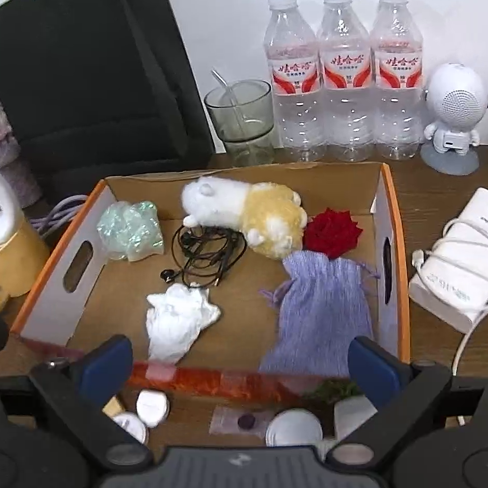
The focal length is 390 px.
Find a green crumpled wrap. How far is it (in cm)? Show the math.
Position in the image: (130, 229)
Edges: (122, 201), (136, 261)
Apparent size = sqrt((136 - 122)^2 + (261 - 201)^2) = 62 px
Real size ≈ 6.8 cm
Depth = focal length * real size / apparent size = 390 * 6.8 / 62 = 42.8 cm
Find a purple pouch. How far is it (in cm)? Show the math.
Position in the image: (319, 307)
Edges: (278, 310), (372, 327)
Apparent size = sqrt((372 - 278)^2 + (327 - 310)^2) = 96 px
Real size ≈ 8.2 cm
Depth = focal length * real size / apparent size = 390 * 8.2 / 96 = 33.3 cm
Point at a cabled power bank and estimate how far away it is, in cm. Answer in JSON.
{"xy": [470, 260], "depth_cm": 30.0}
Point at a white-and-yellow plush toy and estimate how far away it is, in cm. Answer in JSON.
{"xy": [246, 208], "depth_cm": 36.7}
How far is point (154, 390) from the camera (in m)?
0.310
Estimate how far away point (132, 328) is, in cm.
37.0
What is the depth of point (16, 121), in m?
0.456
